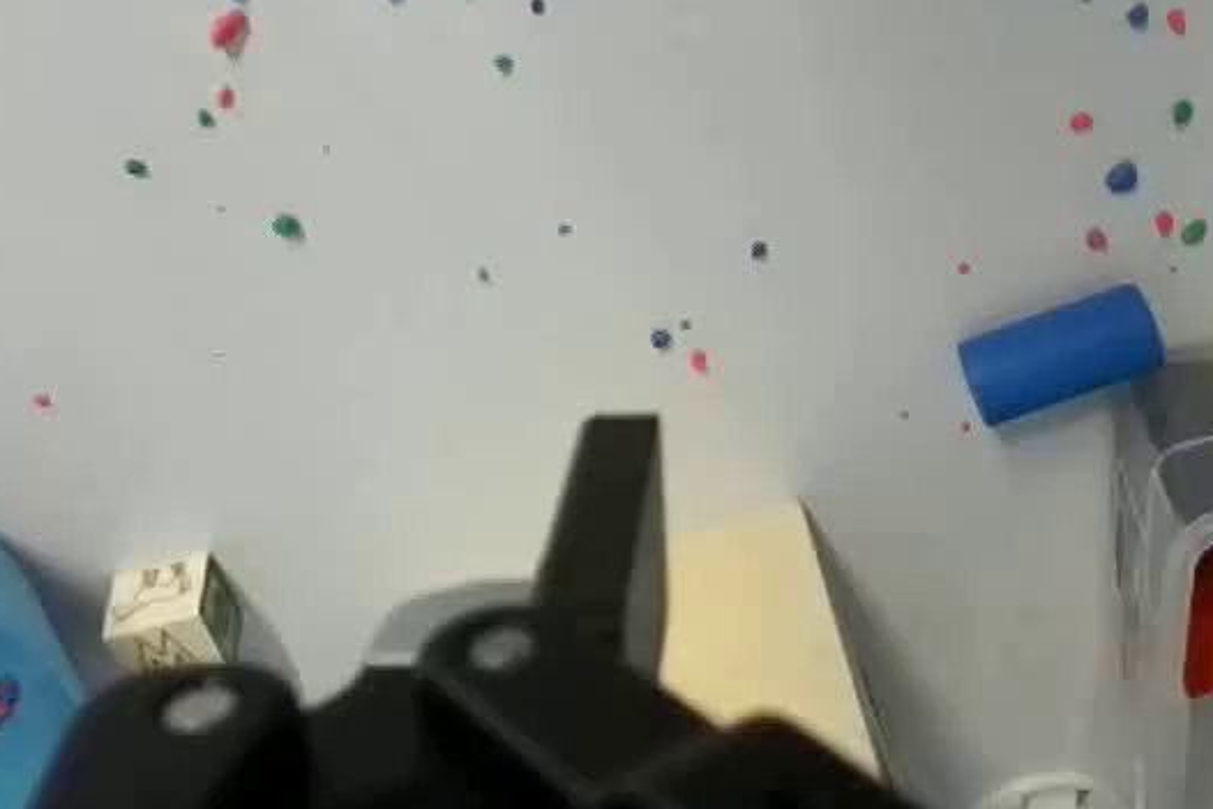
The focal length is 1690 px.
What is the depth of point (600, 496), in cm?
13.8
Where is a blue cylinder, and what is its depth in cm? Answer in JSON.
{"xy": [1068, 351], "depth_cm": 54.5}
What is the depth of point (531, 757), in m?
0.103
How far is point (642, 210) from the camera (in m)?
0.512
